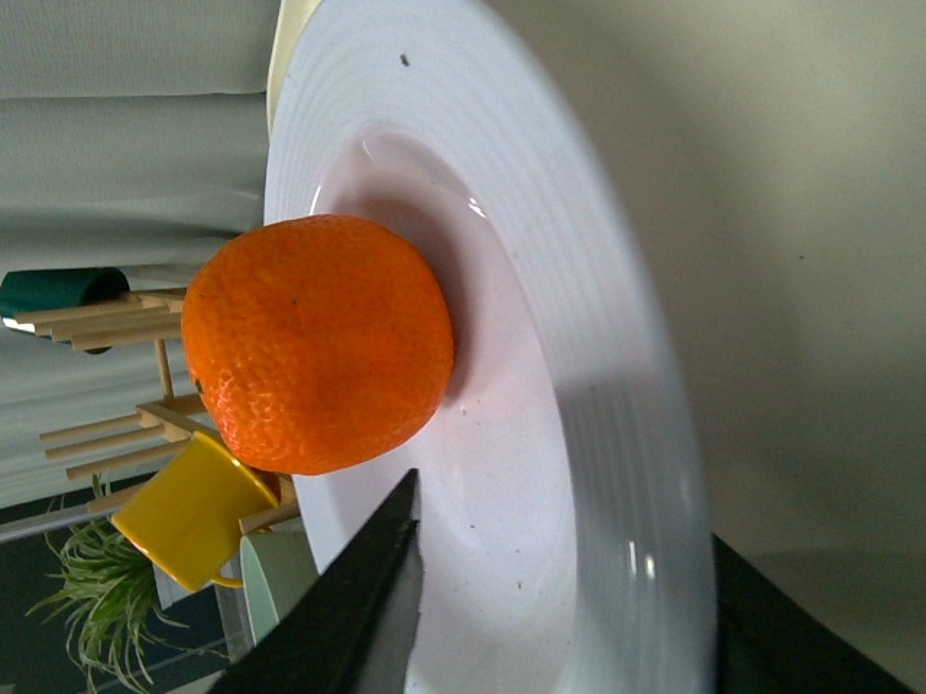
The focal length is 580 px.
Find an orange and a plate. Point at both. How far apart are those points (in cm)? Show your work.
Orange: pixel (316, 328), depth ≈ 13.3 cm
Plate: pixel (423, 123), depth ≈ 11.3 cm
Difference in the image plane ≈ 4.7 cm
Depth difference = 13.3 − 11.3 = 2.0 cm
Total distance = √(difference in the image plane² + depth difference²) = √(4.7² + 2.0²) = 5.1 cm
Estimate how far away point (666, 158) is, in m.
0.095
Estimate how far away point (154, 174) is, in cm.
32.7
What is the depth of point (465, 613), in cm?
18.5
